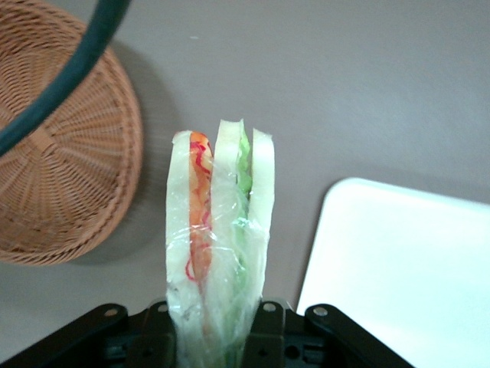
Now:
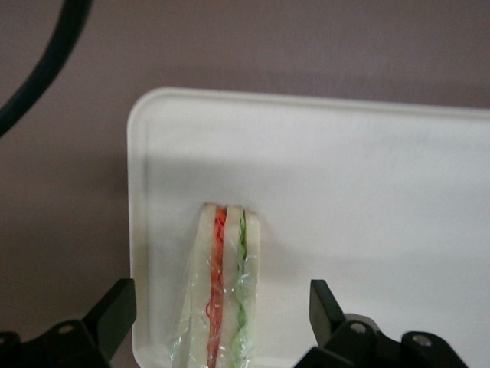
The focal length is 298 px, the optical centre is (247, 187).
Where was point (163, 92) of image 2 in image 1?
[352, 178]
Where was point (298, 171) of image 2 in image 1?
[435, 244]
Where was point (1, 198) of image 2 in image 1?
hidden
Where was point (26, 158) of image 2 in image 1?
hidden
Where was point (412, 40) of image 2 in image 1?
out of view
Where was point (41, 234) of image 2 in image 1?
hidden
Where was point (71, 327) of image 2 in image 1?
on the gripper
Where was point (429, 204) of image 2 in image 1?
out of view
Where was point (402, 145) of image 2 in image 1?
out of view
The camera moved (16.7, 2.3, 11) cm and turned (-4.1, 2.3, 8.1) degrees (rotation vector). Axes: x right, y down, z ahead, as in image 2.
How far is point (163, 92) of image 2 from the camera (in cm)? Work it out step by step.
Match in image 1: (352, 178)
Lens distortion: small
Corrected for the turn = (352, 178) rotated by (4.1, -2.3, -8.1) degrees = (336, 143)
Disparity in x = 336 - 163 = 173 px
Pixels from centre = 336 - 247 = 89 px
Depth = (focal length * move right - pixels from centre * move ahead) / disparity = (298 * 16.7 - 89 * 11) / 173 = (4976.6 - 979) / 173 = 3997.6 / 173 = 23.1 cm
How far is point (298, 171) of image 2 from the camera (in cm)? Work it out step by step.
Match in image 1: (435, 244)
Lens distortion: small
Corrected for the turn = (435, 244) rotated by (4.1, -2.3, -8.1) degrees = (422, 196)
Disparity in x = 422 - 298 = 124 px
Pixels from centre = 422 - 247 = 175 px
Depth = (focal length * move right - pixels from centre * move ahead) / disparity = (298 * 16.7 - 175 * 11) / 124 = (4976.6 - 1925) / 124 = 3051.6 / 124 = 24.6 cm
